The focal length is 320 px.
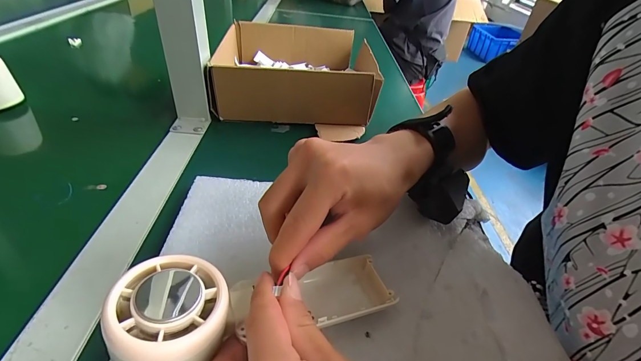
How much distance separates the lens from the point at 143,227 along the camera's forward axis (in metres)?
0.274

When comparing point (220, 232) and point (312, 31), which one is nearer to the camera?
point (220, 232)

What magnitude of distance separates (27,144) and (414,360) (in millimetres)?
538

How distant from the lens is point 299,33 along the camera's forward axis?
546 millimetres

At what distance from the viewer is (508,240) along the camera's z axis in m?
1.348

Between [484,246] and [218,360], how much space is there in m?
0.226

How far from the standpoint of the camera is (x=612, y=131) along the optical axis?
0.685 feet

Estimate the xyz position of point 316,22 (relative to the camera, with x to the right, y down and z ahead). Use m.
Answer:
(-0.012, -0.507, 1.035)

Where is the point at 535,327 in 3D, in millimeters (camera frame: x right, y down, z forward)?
(147, 100, 220)

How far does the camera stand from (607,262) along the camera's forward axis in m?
0.209

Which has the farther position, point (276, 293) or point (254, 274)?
point (254, 274)

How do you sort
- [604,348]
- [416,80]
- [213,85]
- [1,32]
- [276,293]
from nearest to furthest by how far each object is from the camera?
1. [276,293]
2. [604,348]
3. [213,85]
4. [1,32]
5. [416,80]

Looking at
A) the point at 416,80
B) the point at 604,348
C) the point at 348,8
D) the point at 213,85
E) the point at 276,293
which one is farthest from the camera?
the point at 416,80

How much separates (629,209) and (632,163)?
0.029m

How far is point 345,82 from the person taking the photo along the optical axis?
15.44 inches

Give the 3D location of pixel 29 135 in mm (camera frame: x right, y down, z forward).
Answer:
(-391, -60, 433)

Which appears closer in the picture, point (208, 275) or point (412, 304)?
point (208, 275)

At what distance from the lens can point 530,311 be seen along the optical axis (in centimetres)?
22.9

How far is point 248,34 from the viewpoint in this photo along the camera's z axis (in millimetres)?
531

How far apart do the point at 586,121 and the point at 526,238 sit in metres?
0.170

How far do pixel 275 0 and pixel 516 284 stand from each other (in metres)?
1.123

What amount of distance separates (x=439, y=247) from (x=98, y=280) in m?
0.265

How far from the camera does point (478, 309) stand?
22.8 centimetres
